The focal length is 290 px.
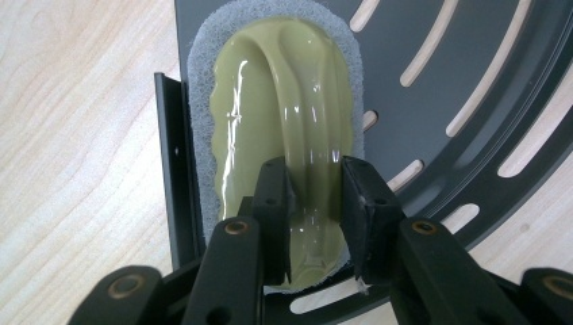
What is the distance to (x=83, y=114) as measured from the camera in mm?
147

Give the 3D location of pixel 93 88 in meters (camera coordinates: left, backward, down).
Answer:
(0.096, -0.145, -0.037)

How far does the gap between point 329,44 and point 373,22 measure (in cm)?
7.3

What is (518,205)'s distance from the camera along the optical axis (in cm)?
13.6

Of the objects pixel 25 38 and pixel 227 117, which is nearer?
pixel 227 117

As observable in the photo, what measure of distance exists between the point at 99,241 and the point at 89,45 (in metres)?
0.102

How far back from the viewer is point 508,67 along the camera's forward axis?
16.5 centimetres

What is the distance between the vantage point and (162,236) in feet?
0.535

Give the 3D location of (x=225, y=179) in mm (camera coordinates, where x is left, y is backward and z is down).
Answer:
(24, -115, 6)

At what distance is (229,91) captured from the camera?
105mm

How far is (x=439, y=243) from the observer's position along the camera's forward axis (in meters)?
0.065

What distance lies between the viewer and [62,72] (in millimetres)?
143

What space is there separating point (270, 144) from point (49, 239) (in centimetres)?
14.1

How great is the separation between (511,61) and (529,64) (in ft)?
0.035

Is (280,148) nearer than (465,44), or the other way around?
(280,148)

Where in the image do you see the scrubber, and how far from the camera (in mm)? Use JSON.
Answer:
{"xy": [284, 102], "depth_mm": 93}

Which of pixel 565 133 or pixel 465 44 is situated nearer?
pixel 565 133

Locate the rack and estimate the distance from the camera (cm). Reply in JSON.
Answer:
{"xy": [475, 81], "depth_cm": 16.5}

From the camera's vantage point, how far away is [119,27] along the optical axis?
14.1cm
